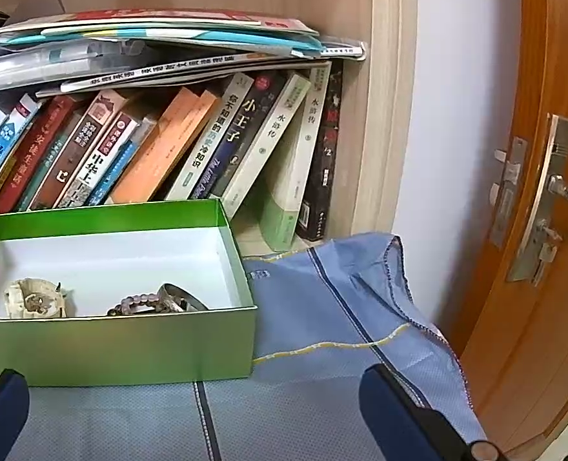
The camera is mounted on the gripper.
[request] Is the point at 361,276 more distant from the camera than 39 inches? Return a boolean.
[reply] false
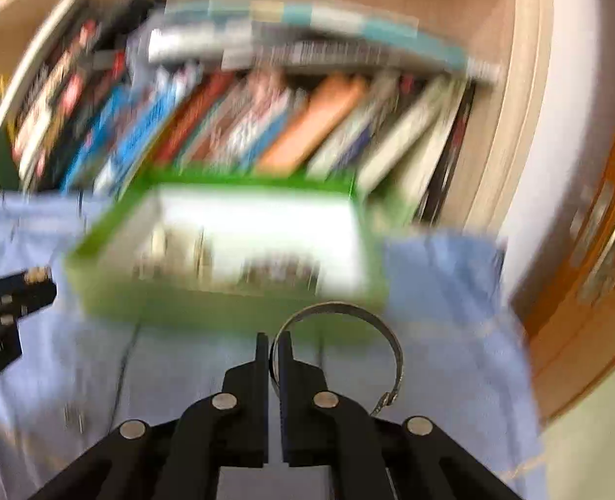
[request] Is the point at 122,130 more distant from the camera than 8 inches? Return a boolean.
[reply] true
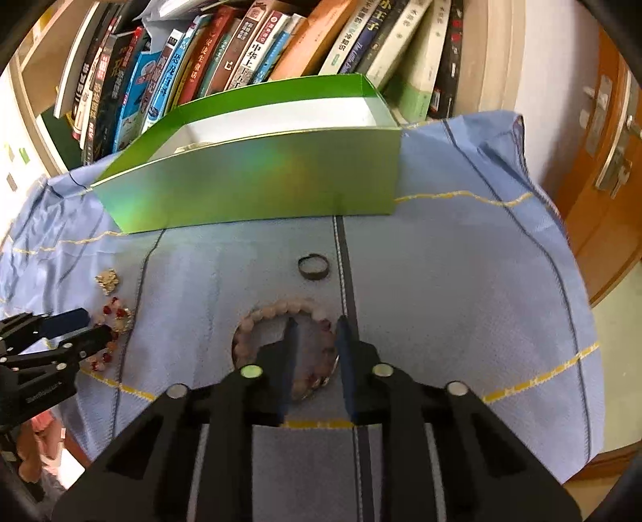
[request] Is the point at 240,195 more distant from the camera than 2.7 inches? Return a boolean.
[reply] true
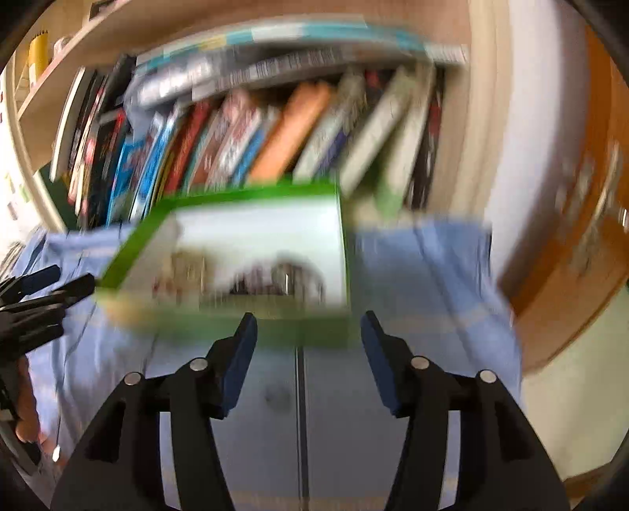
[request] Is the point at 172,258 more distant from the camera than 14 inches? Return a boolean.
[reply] false
